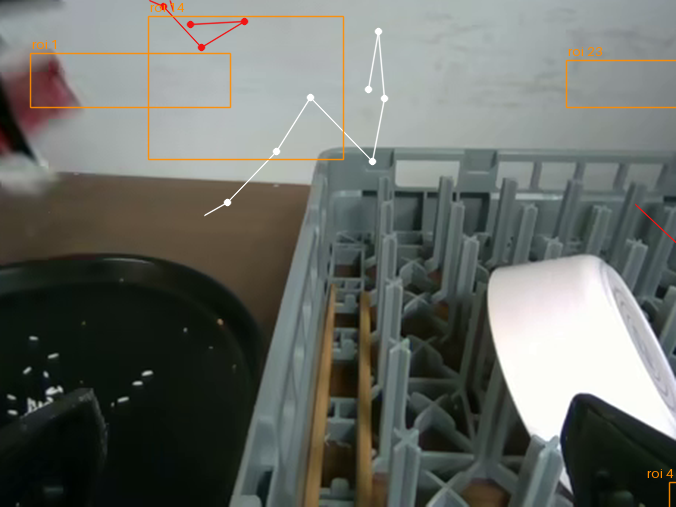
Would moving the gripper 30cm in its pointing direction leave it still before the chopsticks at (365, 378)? no
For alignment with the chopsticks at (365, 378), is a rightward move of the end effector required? yes
